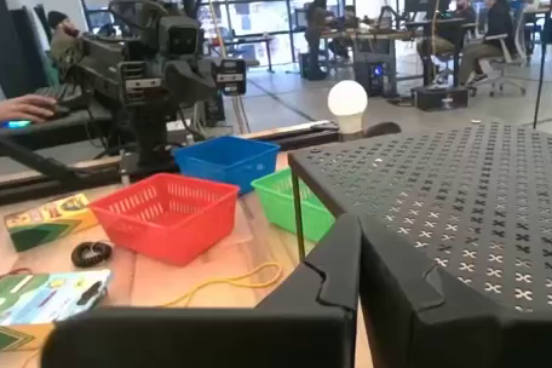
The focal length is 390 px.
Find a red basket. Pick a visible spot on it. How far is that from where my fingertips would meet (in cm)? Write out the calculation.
Where the fingertips would meet: pixel (363, 228), depth ≈ 10.9 cm
Red basket: pixel (174, 231), depth ≈ 41.1 cm
Forward = object depth - fingertip depth = 41.1 - 10.9 = 30.2 cm
Right of the fingertips ≈ -16.9 cm
Down from the fingertips ≈ 5.5 cm
Straight-line distance = sqrt(forward^2 + right^2 + down^2) = sqrt(30.2^2 + (-16.9)^2 + 5.5^2) = 35.0 cm
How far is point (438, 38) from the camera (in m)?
4.266
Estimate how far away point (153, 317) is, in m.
0.034
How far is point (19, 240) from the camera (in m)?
0.487
